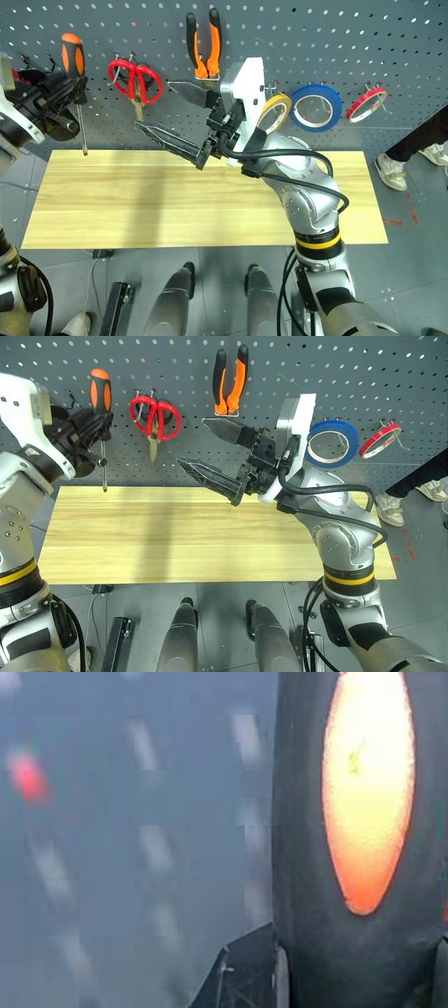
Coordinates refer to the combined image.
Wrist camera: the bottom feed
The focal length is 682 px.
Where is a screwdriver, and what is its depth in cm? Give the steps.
Location: (364, 889)
Endpoints: (273, 927), (441, 933)
Size in pixels = √((441 − 273)² + (933 − 927)²) = 168 px
Physical size ≈ 2.2 cm
Depth = focal length × physical size ÷ size in pixels = 682 × 2.2 ÷ 168 = 8.9 cm
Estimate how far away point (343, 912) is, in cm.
8.4
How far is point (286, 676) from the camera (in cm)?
8.7
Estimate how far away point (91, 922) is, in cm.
16.0
